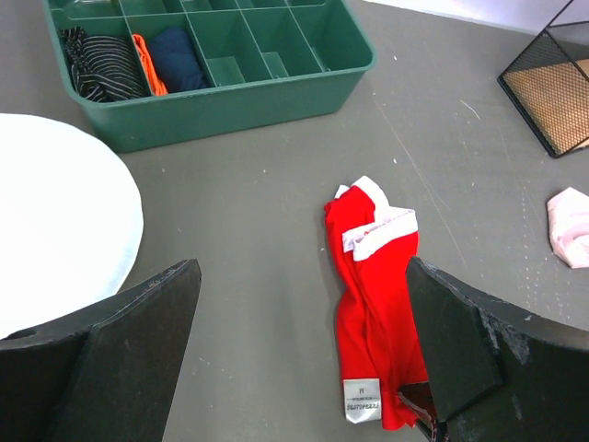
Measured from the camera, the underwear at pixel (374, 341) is 12.8 inches away.
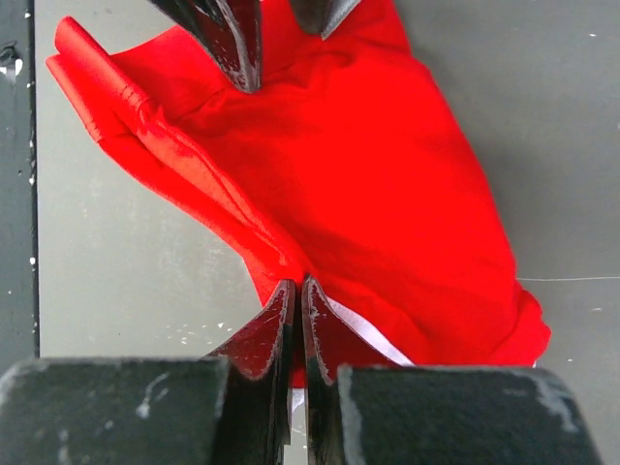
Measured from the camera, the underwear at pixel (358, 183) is 6.8 inches away.
